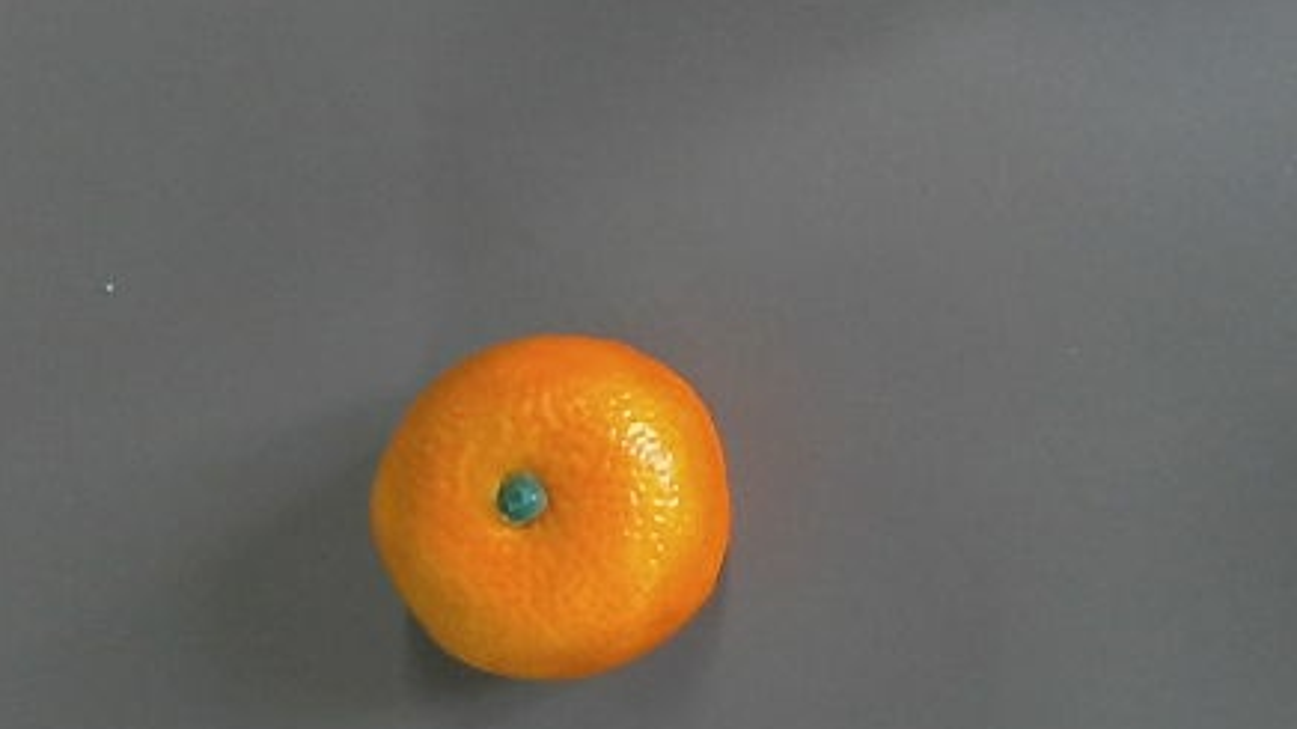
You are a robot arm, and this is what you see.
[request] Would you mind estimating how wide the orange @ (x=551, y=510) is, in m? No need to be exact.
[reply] 0.07
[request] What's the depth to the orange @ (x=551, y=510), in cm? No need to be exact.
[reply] 27
